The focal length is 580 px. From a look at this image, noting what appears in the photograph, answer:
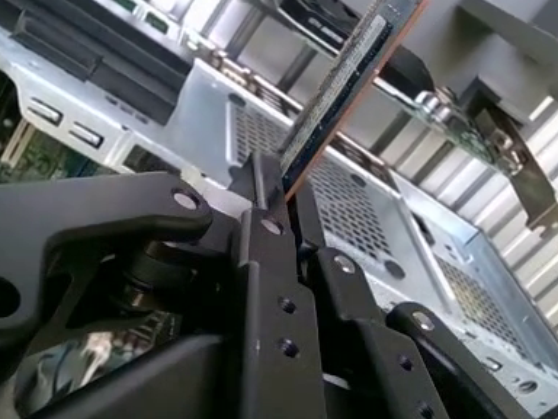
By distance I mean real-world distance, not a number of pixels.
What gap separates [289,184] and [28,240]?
7.9 centimetres

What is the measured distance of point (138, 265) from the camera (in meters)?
0.099

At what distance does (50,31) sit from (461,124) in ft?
0.696

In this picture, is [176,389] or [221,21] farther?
[221,21]

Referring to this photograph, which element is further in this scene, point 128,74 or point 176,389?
point 128,74

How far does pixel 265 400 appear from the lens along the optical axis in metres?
0.070

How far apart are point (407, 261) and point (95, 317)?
0.657ft

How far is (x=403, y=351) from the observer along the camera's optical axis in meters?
0.097

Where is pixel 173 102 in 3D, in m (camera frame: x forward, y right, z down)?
(0.208, -0.039, -0.039)

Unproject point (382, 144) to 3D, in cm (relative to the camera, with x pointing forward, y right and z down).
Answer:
(39.0, 6.9, -4.3)

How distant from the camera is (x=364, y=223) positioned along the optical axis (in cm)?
27.3

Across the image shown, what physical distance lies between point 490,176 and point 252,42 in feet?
0.634

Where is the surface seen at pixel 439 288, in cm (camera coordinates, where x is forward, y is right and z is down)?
(27.2, 7.4, 3.7)

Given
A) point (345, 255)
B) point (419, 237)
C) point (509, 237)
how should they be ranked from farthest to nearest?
point (509, 237) → point (419, 237) → point (345, 255)

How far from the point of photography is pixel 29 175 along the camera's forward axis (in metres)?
0.366

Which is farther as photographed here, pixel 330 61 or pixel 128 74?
pixel 330 61

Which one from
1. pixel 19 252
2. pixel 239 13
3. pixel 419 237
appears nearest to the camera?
pixel 19 252

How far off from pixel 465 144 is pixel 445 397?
226 mm

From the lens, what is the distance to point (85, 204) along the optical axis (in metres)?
0.090

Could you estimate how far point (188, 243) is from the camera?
106mm

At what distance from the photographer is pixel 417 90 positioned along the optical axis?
0.949 feet

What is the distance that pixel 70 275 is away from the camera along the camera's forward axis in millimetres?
89

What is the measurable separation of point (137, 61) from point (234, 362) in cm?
16.0
